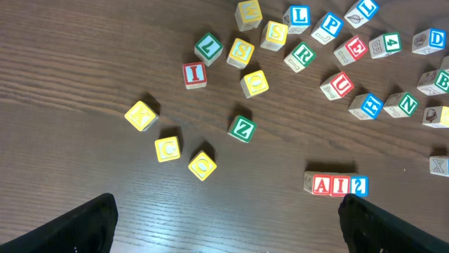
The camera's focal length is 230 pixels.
if the hand moves 20 in straight ahead, does it still fall short of the block @ column 141, row 116 Answer: no
Tell me how much farther the gripper must advance to line up with the yellow wooden cube @ column 201, row 166. Give it in inches. No need to be exact. Answer: 7
What advance is still needed to bring the fingertips level with the blue-faced cube @ column 367, row 105, in inches? No need to be exact. Answer: 10
Would you say the block @ column 141, row 116 is left or right of the gripper? Answer: left
The blue-faced cube @ column 367, row 105, left or right of the fingertips, and how much, in inches? No need to be exact. Positive means right. Answer: 9
